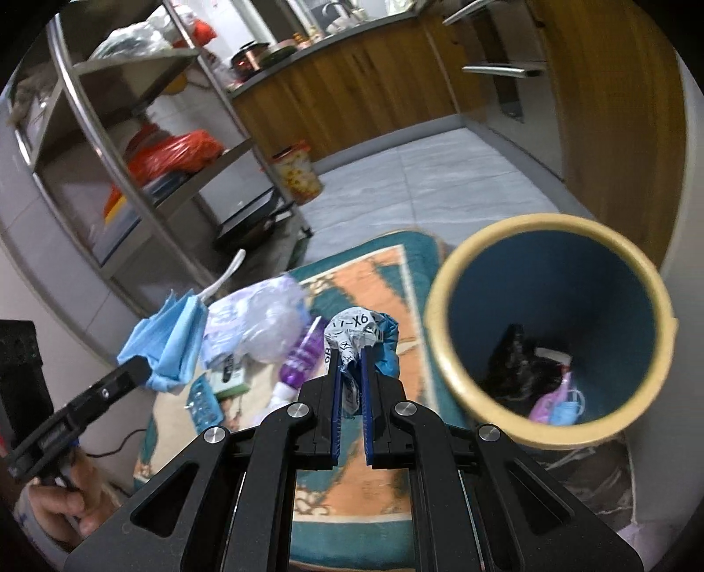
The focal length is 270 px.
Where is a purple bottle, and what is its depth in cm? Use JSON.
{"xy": [306, 352], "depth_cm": 28.9}
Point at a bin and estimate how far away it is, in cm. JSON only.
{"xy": [566, 276], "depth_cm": 27.2}
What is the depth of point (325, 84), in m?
1.199
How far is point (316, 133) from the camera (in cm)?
143.6
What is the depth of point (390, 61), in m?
1.076
